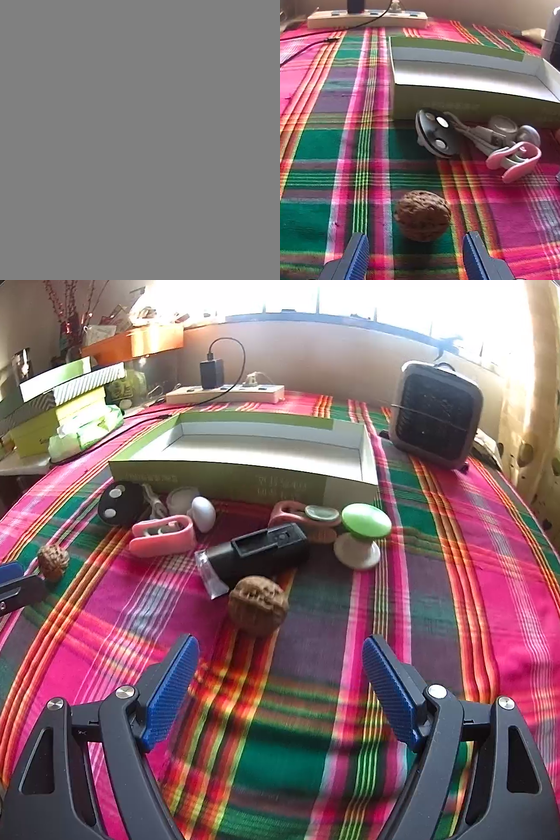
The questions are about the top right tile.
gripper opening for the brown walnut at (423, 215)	1.2 inches
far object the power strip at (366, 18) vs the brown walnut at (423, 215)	The power strip
